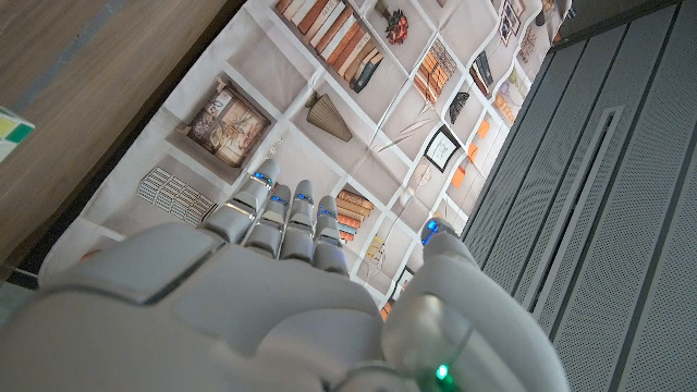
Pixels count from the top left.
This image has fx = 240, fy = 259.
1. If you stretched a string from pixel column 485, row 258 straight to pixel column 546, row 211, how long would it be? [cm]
38.6 centimeters.
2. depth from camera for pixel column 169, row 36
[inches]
15.5 inches.
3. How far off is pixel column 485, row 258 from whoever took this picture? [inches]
56.0 inches.
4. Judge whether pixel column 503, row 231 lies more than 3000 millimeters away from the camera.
No.
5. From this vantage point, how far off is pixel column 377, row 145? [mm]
657 millimeters.
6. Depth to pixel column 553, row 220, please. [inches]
49.4 inches.
